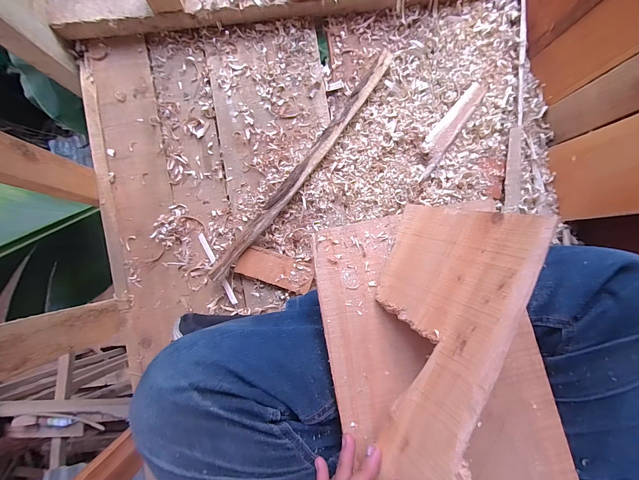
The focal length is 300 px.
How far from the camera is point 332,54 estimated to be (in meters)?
0.48

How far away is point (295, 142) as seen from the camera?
470 millimetres

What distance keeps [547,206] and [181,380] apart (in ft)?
1.78

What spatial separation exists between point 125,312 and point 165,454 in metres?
0.27

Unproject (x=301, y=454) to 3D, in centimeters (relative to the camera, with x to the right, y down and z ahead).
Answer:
(-1.6, 18.9, 26.2)

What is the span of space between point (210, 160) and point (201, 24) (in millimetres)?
200

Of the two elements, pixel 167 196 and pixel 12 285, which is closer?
pixel 167 196

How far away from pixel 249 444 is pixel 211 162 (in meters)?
0.38

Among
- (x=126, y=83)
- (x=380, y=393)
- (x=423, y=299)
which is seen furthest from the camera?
(x=126, y=83)

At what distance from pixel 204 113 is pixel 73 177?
200 millimetres

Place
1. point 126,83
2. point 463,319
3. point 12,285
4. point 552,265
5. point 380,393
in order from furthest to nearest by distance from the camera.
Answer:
point 12,285
point 126,83
point 552,265
point 380,393
point 463,319

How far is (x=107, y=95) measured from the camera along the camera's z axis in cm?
44.7

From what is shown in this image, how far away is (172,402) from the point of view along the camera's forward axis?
9.44 inches

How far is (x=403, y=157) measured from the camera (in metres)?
0.47

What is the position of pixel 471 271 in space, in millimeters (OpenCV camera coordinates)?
(114, 23, 223)

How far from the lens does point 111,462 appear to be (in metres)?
0.39

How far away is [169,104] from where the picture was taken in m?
0.46

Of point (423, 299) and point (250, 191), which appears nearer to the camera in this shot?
point (423, 299)

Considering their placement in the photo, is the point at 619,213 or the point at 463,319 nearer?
the point at 463,319

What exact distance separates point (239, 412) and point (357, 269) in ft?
0.53

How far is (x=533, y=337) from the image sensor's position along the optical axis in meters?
0.29

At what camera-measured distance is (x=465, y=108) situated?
46.7 cm

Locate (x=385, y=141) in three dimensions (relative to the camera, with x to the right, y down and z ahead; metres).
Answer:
(0.104, -0.156, 0.472)
